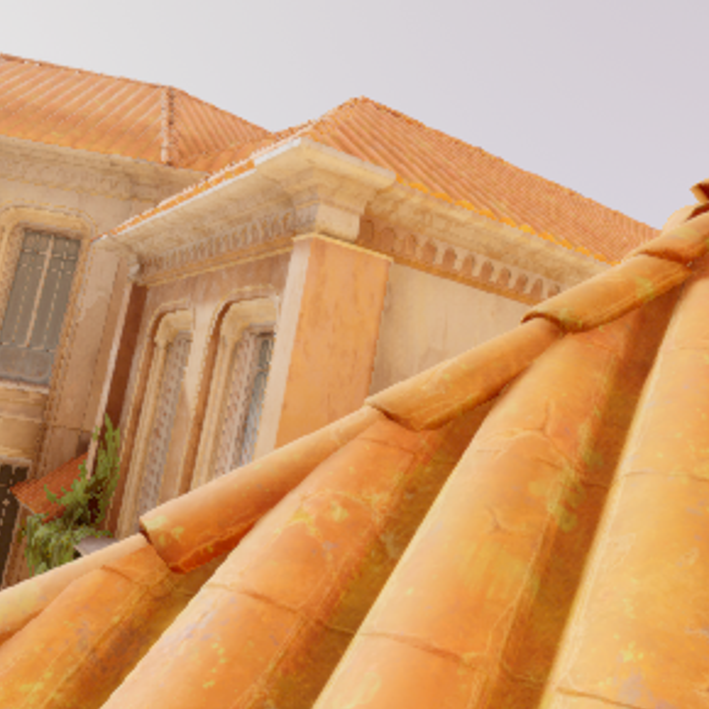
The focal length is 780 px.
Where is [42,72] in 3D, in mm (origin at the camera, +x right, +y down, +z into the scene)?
(-6062, -5596, 15743)

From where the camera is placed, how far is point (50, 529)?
10.3 m

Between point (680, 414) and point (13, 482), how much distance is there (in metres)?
13.7

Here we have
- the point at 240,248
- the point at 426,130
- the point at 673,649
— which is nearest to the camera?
the point at 673,649

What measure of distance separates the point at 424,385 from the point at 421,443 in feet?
0.43

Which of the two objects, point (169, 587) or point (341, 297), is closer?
point (169, 587)

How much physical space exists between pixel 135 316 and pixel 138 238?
118 centimetres

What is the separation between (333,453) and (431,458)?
0.56ft

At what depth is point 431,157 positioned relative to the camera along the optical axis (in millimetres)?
8522

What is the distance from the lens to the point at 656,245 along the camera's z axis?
1738 mm

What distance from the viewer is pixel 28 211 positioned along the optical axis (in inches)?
533

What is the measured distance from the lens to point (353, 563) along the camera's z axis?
3.84 ft

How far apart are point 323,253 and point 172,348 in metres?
4.43

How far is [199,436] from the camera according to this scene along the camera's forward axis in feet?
28.2

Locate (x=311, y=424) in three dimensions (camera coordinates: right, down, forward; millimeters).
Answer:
(-332, 566, 6650)

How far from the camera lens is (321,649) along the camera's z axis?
107cm

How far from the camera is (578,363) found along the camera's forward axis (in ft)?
4.78

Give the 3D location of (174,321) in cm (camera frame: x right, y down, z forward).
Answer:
(-227, -45, 1033)

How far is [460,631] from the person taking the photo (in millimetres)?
985

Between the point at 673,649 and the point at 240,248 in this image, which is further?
the point at 240,248

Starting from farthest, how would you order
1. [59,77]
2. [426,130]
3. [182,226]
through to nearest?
[59,77] > [426,130] > [182,226]

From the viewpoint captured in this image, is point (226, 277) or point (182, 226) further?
point (182, 226)

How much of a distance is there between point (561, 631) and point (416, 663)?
200mm
